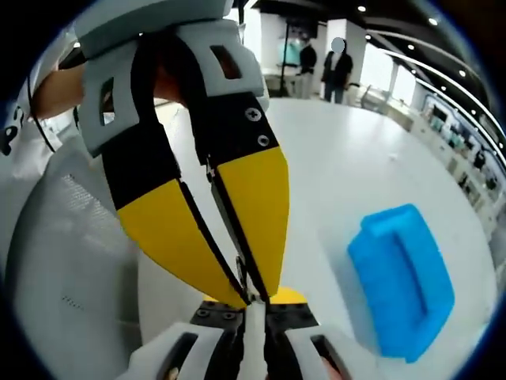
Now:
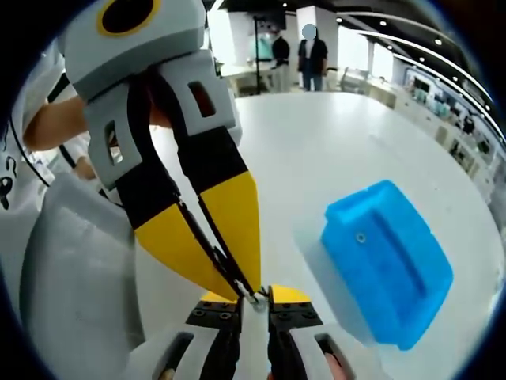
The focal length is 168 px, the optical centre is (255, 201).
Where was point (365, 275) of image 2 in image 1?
[389, 291]
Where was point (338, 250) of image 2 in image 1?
[365, 264]
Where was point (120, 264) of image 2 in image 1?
[121, 248]
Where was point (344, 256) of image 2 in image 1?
[370, 270]
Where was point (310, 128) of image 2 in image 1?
[336, 139]
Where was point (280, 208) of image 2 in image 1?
[308, 214]
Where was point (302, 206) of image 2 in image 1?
[330, 215]
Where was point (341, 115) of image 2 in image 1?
[364, 131]
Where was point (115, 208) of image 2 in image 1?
hidden
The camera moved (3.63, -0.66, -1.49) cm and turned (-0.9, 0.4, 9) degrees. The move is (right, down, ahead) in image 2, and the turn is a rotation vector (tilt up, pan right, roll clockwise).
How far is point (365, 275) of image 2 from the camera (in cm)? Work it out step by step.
In image 1: (389, 291)
Lens distortion: too large to triangulate
Depth ~ 12.0 cm
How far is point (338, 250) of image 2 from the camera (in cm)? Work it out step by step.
In image 1: (365, 264)
Lens distortion: too large to triangulate
Depth ~ 15.8 cm
